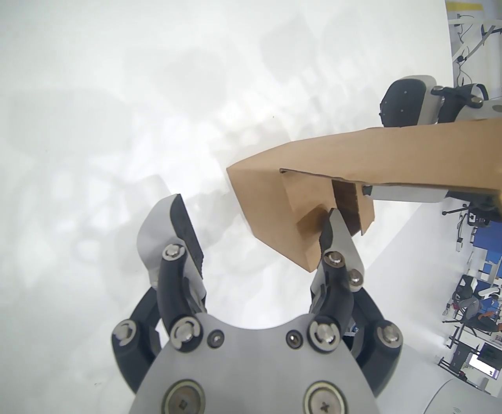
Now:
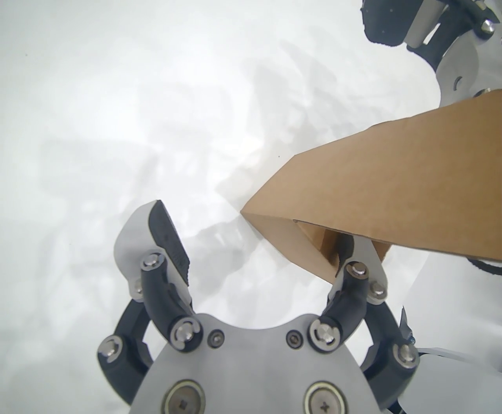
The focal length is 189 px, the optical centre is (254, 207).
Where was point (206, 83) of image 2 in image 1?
[216, 21]
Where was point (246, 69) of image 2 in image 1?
[258, 19]
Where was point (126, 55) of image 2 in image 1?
out of view
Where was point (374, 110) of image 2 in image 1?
[367, 99]
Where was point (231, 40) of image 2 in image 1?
out of view
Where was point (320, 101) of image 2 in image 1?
[321, 75]
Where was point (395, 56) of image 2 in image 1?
[397, 55]
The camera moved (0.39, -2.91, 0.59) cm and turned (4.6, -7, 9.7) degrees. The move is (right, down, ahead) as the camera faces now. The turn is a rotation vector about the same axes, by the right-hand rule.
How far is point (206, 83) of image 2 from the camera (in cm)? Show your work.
Match in image 1: (216, 21)
Lens distortion: too large to triangulate
Depth ≈ 15.0 cm
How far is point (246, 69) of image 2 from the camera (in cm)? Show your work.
Match in image 1: (258, 19)
Lens distortion: too large to triangulate
Depth ≈ 16.3 cm
